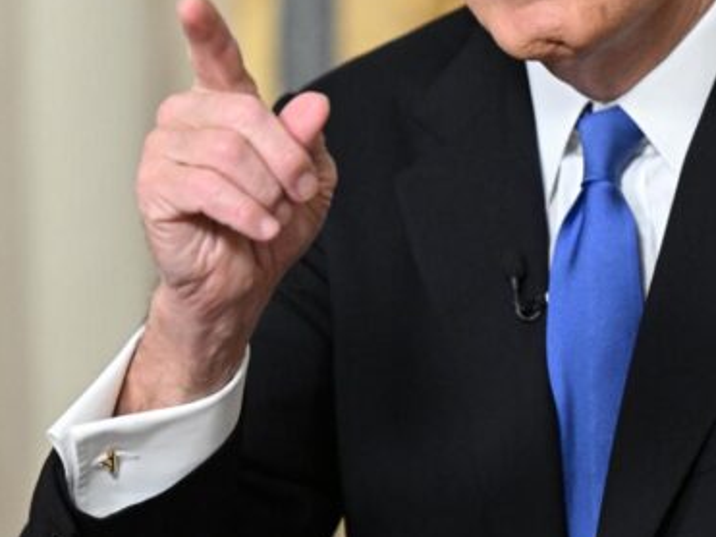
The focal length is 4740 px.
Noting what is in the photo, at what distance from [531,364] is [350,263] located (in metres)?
0.42

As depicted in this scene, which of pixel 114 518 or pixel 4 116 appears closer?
pixel 114 518

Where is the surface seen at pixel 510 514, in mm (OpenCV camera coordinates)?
(143, 231, 4458)

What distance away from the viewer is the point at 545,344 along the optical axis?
4.51 meters

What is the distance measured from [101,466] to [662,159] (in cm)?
73

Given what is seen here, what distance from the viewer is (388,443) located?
467 cm

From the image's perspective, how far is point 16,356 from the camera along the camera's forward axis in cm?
834

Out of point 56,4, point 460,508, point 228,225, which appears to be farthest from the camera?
point 56,4

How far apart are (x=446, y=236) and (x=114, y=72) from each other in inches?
144

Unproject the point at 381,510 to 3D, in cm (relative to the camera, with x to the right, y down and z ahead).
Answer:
(2, 24, 467)

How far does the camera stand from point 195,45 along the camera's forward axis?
3.72 meters

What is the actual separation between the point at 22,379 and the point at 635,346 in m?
4.06

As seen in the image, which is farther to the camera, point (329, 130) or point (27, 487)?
point (27, 487)

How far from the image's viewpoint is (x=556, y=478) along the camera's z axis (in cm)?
442

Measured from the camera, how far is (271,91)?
8128mm

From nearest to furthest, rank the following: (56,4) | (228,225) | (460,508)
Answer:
(228,225) < (460,508) < (56,4)

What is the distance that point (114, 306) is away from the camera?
825 centimetres

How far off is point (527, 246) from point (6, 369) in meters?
3.85

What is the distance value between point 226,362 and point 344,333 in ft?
2.16

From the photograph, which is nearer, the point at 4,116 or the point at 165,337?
the point at 165,337

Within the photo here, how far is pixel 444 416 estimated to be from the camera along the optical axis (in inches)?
180

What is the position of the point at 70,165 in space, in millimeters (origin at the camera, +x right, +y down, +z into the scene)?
(-500, -180, 8266)

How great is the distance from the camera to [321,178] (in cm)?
393
